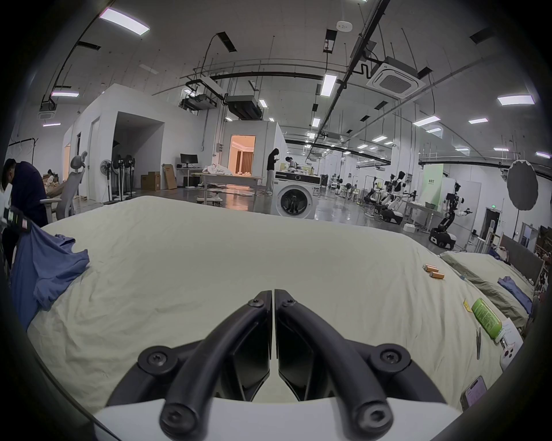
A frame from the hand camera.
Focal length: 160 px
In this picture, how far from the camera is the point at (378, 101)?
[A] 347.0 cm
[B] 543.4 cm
B
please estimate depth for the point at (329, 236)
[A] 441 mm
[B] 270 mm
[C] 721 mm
C
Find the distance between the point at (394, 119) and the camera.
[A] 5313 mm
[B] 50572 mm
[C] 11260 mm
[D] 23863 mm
A
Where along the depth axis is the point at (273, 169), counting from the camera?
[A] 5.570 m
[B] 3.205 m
A
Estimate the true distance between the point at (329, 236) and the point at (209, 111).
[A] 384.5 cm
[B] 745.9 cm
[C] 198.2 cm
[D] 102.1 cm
B
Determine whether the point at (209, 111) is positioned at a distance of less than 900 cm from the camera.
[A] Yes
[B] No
A
